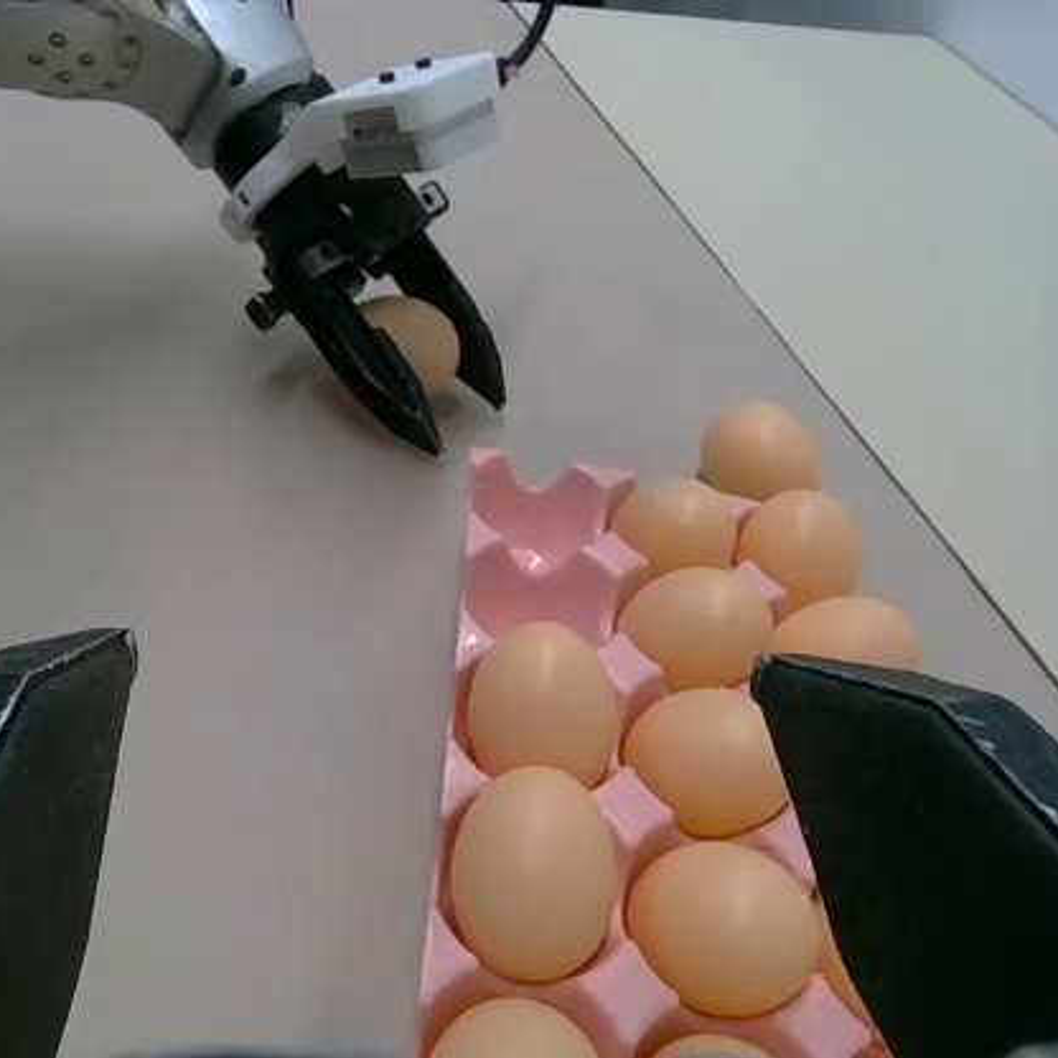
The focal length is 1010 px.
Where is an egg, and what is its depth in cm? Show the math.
Pixel: (726, 927)
Edges: (667, 985), (782, 870)
Span in the image = √((782 − 667)² + (985 − 870)²) = 163 px
Actual span ≈ 3.7 cm
Distance from the camera = focal length × actual span / span in the image = 1010 × 3.7 / 163 = 22.9 cm
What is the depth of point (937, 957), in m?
0.075
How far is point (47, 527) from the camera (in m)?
0.325
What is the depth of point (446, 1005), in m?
0.218
